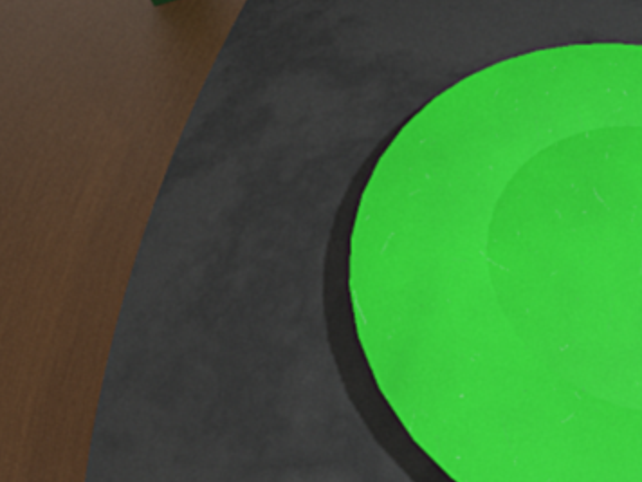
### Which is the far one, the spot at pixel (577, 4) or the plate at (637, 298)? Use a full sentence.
Given the spot at pixel (577, 4) and the plate at (637, 298), the farther one from the lens is the spot at pixel (577, 4).

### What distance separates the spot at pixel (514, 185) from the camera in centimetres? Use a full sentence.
From the viewpoint of this photo, the spot at pixel (514, 185) is 22.3 centimeters away.

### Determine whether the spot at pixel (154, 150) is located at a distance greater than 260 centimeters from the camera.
no

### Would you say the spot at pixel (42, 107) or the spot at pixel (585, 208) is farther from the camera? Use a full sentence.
In terms of distance to the camera, between the spot at pixel (42, 107) and the spot at pixel (585, 208) the larger belongs to the spot at pixel (42, 107).

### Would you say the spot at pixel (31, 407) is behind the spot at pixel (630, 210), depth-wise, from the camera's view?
yes

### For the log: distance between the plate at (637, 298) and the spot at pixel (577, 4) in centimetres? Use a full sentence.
Measured point to point, the plate at (637, 298) and the spot at pixel (577, 4) are 22.0 centimeters apart.

